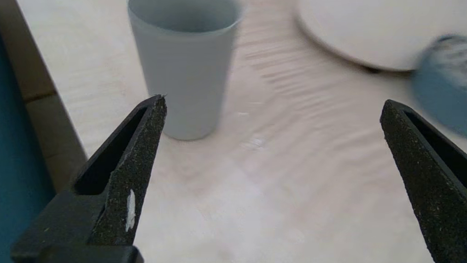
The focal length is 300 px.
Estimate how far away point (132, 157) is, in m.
0.094
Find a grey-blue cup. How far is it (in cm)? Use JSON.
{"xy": [184, 11], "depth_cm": 24.2}
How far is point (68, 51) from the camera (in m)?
0.346
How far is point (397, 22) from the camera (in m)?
0.315
